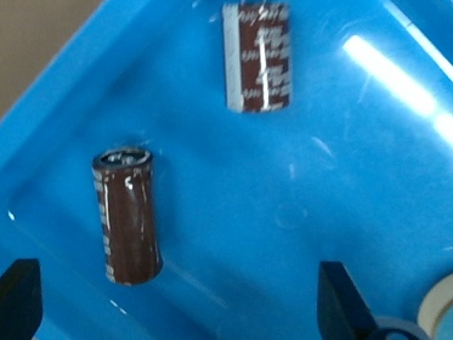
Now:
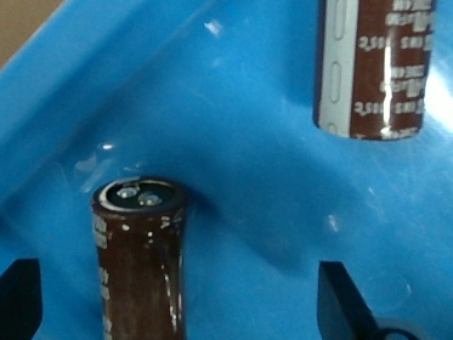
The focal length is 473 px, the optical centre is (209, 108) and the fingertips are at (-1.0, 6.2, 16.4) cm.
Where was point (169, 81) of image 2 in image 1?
[137, 84]
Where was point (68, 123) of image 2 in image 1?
[74, 115]
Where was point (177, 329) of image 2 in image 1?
[151, 241]
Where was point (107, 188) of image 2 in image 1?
[101, 157]
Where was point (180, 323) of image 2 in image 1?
[153, 238]
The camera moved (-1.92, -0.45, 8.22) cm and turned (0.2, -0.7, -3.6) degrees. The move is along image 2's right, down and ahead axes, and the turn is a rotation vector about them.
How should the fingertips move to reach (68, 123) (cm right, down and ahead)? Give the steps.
Match in image 1: (74, 115)
Lens distortion: small
Corrected for the turn = (74, 115) rotated by (-0.2, 0.7, 3.6) degrees = (80, 108)
Disparity in y = 108 − 123 = -15 px
Pixels from centre = 108 − 108 = 0 px
Depth = (focal length × move down − pixels from centre × move ahead) / disparity = (473 × (-0.45) − 0 × 8.22) / (-15) = (-212.85 − 0) / (-15) = -212.85 / (-15) = 14.2 cm
Right of the camera = (x − centre x) × depth / focal length = (68 − 209) × 14.2 / 473 = -4.2 cm
Down from the camera = (y − centre y) × depth / focal length = (123 − 108) × 14.2 / 473 = 0.5 cm
Offset = (right, down, depth) − fingertips = (-4.2, 0.5, 14.2) − (-1.0, 6.2, 16.4) = (-3.2, -5.7, -2.2) cm
If I closed now, would that point be between the fingertips? no
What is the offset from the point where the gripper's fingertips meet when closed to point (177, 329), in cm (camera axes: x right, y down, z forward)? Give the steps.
Match in image 1: (151, 241)
Lens distortion: small
Corrected for the turn = (151, 241) rotated by (-0.2, 0.7, 3.6) degrees = (149, 239)
Disparity in y = 239 − 329 = -90 px
Pixels from centre = 239 − 108 = 131 px
Depth = (focal length × move down − pixels from centre × move ahead) / disparity = (473 × (-0.45) − 131 × 8.22) / (-90) = (-212.85 − 1076.82) / (-90) = -1289.67 / (-90) = 14.3 cm
Right of the camera = (x − centre x) × depth / focal length = (177 − 209) × 14.3 / 473 = -1.0 cm
Down from the camera = (y − centre y) × depth / focal length = (329 − 108) × 14.3 / 473 = 6.7 cm
Offset = (right, down, depth) − fingertips = (-1.0, 6.7, 14.3) − (-1.0, 6.2, 16.4) = (0.0, 0.5, -2.1) cm
If I closed now, would that point be between the fingertips? yes
